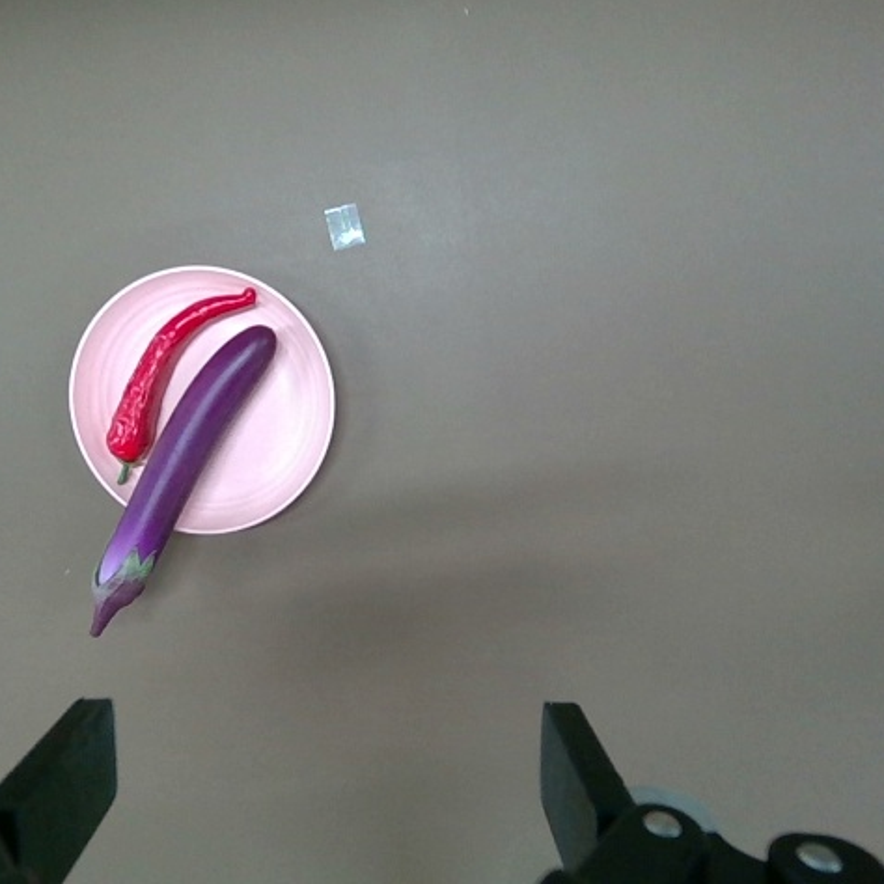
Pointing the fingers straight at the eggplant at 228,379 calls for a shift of 9.5 cm left and 7.7 cm up.
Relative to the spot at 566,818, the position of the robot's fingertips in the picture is higher.
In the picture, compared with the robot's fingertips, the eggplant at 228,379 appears higher.
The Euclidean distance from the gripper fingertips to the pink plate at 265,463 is 40.3 cm.
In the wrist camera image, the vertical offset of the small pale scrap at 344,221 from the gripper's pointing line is 19.4 cm up.
